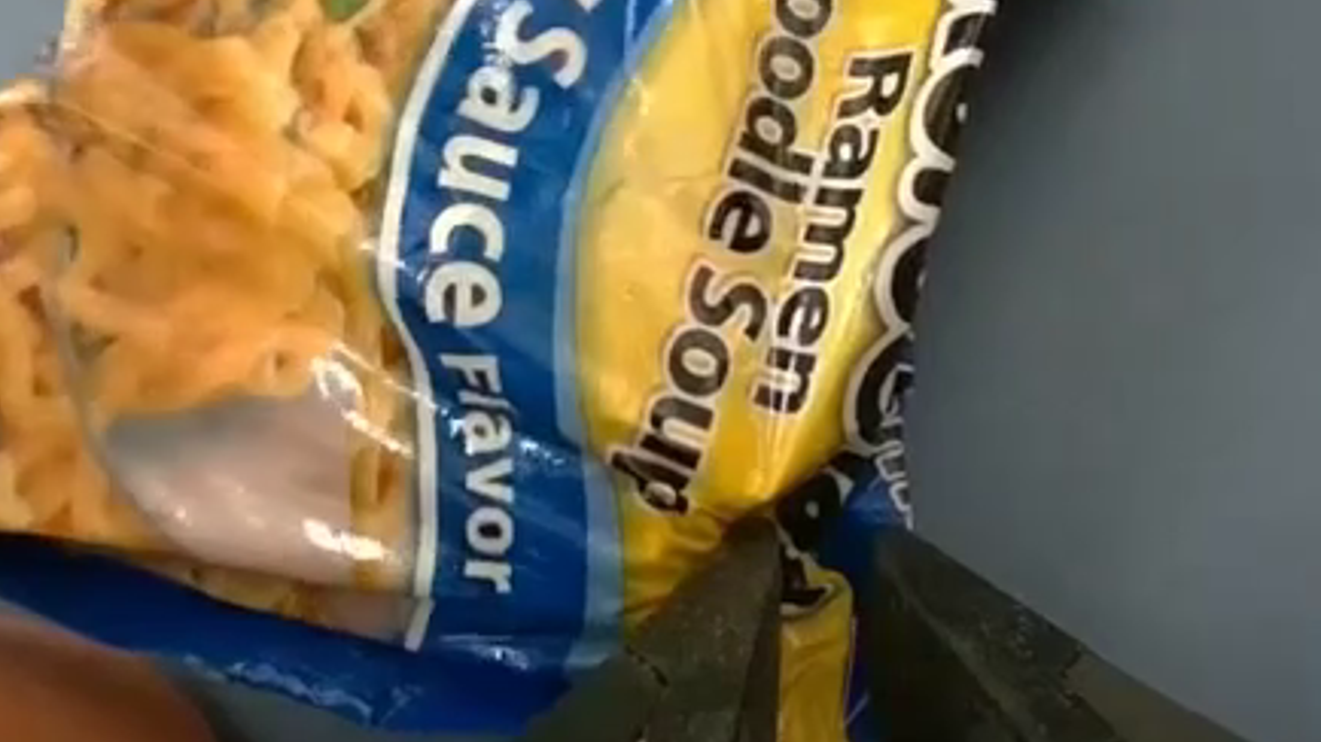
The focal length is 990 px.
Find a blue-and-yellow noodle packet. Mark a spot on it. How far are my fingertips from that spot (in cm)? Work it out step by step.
Where the fingertips would meet: pixel (821, 564), depth ≈ 11.0 cm
Blue-and-yellow noodle packet: pixel (439, 220), depth ≈ 9.6 cm
Ahead = object depth - fingertip depth = 9.6 - 11.0 = -1.4 cm
Right of the fingertips ≈ -3.8 cm
Down from the fingertips ≈ -3.6 cm
Distance = √(ahead² + right² + down²) = √((-1.4)² + (-3.8)² + (-3.6)²) = 5.4 cm
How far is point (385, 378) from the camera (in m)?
0.10
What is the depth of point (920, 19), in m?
0.09
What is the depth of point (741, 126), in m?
0.10
